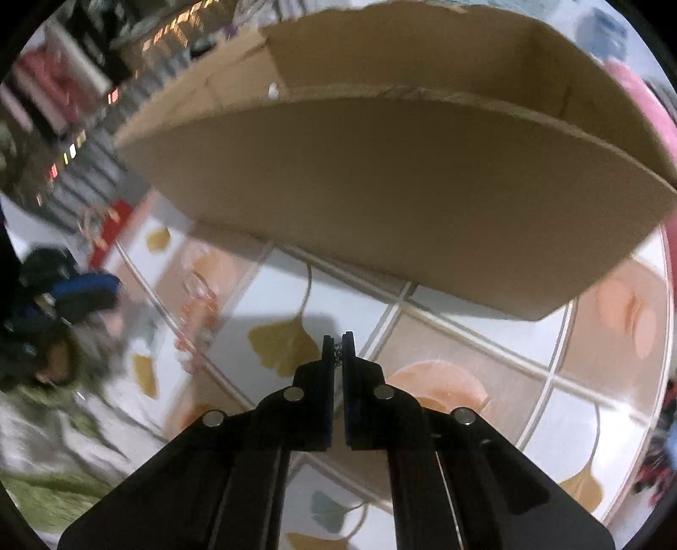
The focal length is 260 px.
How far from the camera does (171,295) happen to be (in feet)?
0.644

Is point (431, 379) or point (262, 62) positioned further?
point (262, 62)

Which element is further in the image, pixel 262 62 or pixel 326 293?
pixel 262 62

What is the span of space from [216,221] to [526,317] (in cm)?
22.9

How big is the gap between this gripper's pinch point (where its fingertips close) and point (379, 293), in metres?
0.044

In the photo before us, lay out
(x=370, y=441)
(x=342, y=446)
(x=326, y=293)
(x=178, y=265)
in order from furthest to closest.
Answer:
(x=178, y=265)
(x=326, y=293)
(x=342, y=446)
(x=370, y=441)

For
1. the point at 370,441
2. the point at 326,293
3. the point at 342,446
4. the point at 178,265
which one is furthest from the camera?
the point at 178,265

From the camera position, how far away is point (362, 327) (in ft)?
0.480

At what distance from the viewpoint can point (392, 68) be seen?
0.629 ft

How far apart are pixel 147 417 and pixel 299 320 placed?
6.59 inches

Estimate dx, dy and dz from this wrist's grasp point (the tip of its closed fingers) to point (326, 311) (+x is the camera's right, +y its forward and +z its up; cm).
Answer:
(-0.6, 2.7, 1.7)

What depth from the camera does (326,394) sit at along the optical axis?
83 millimetres

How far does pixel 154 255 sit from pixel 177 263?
0.162ft

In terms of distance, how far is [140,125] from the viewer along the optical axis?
141 mm

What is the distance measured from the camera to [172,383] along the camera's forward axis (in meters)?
0.163

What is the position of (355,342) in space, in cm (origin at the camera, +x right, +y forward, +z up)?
(1.1, 14.4, -3.5)

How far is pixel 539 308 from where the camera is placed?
10.1 centimetres

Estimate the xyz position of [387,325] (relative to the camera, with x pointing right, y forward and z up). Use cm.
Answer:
(2.9, 14.3, -2.6)

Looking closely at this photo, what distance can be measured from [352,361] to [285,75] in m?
0.322

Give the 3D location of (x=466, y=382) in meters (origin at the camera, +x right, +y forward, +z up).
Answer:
(0.069, 0.119, -0.055)

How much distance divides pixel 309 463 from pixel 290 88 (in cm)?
37.7

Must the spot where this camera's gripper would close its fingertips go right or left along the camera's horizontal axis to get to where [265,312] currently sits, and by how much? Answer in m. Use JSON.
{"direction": "left", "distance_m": 0.047}

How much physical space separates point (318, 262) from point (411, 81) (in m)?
0.209

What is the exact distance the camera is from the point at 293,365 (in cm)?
14.8

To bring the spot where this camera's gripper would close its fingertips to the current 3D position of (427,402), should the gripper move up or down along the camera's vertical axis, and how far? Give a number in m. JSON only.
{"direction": "down", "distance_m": 0.029}

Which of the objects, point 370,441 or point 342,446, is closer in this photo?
point 370,441

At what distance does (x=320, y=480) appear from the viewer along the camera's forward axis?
0.379 feet
